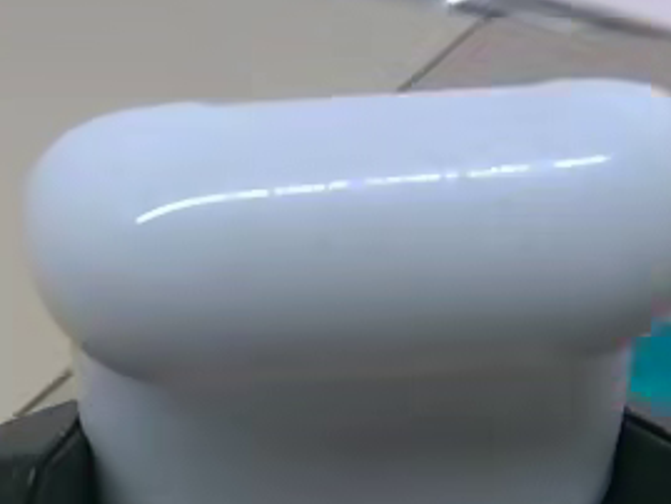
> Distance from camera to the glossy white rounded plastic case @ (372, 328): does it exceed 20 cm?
No
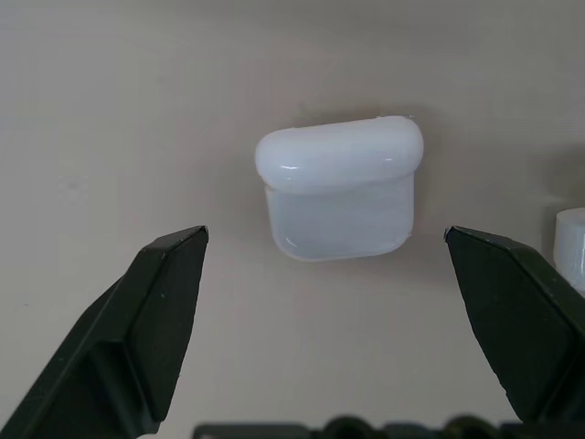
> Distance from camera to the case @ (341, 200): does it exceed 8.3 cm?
Yes
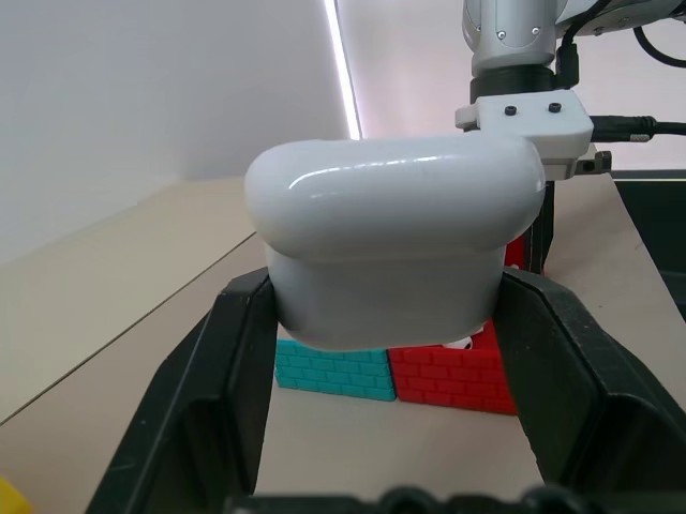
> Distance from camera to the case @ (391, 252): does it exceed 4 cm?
Yes
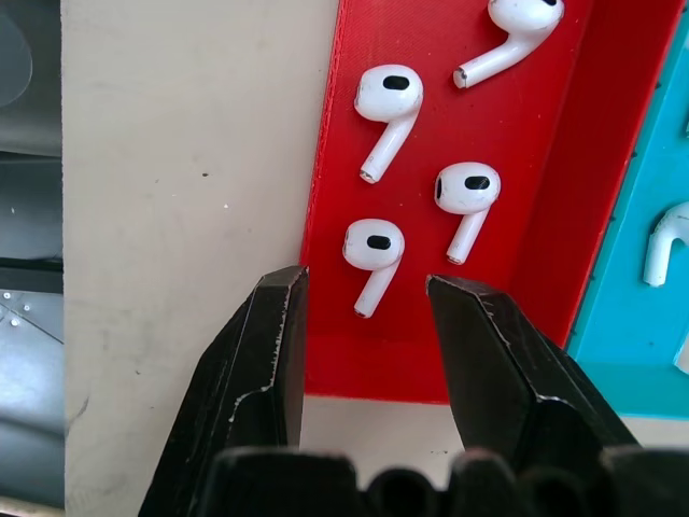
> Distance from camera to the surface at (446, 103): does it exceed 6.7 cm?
Yes
